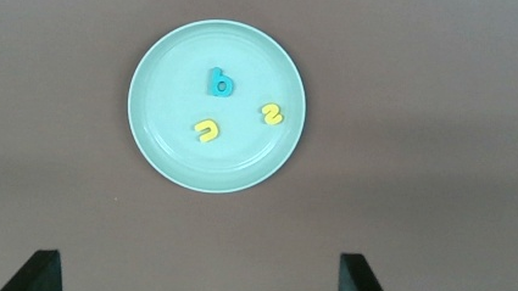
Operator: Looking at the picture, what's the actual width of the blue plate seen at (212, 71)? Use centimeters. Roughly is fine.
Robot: My estimate is 20 cm.
